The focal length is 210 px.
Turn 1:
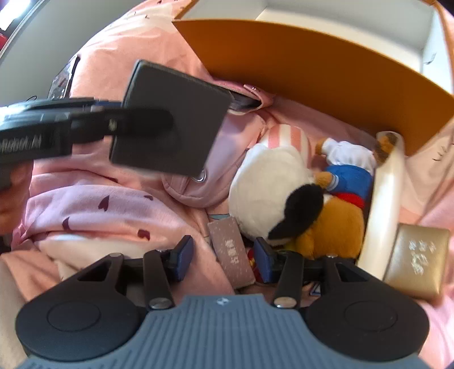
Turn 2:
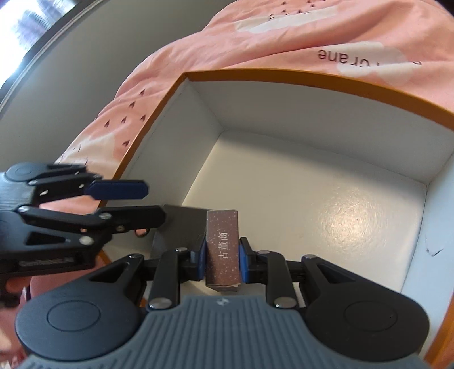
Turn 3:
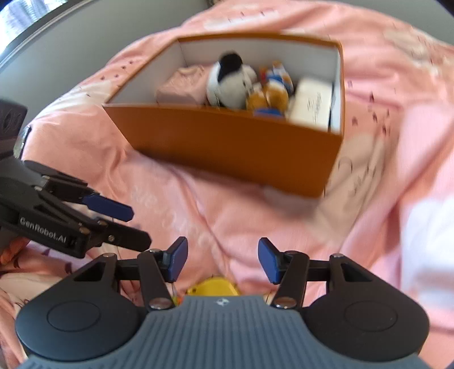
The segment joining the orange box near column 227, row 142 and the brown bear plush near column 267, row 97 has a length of 11.3 centimeters.
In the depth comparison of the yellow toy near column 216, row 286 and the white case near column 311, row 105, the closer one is the yellow toy.
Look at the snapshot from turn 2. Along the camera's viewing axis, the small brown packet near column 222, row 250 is 13.0 centimeters out.
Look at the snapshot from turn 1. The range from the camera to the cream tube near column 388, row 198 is 14.8 centimeters.
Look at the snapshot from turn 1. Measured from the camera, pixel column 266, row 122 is 22.3 centimeters away.
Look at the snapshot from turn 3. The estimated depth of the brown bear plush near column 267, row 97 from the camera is 27.7 centimeters.
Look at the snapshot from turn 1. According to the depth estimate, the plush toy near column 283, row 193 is 14.2 centimeters from the camera.
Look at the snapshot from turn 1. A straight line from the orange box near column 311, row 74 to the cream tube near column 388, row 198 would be 13.5 centimeters long.
